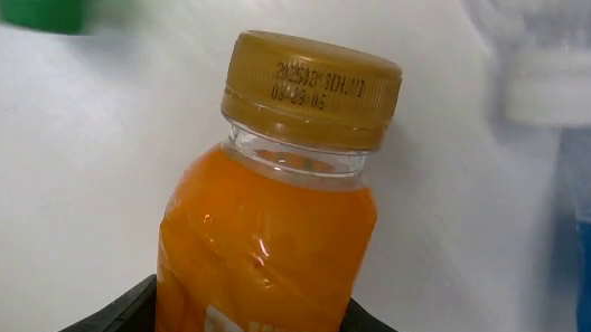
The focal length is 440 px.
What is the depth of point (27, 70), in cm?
17.6
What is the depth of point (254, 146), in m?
0.102
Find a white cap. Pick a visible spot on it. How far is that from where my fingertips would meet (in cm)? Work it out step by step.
Where the fingertips would meet: pixel (238, 285), depth ≈ 14.9 cm
White cap: pixel (553, 86), depth ≈ 12.5 cm
Ahead = object depth − fingertip depth = 12.5 − 14.9 = -2.4 cm
Right of the fingertips ≈ 9.2 cm
Down from the fingertips ≈ -6.0 cm
Straight-line distance = √(ahead² + right² + down²) = √((-2.4)² + 9.2² + (-6.0)²) = 11.2 cm
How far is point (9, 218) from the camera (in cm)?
20.3
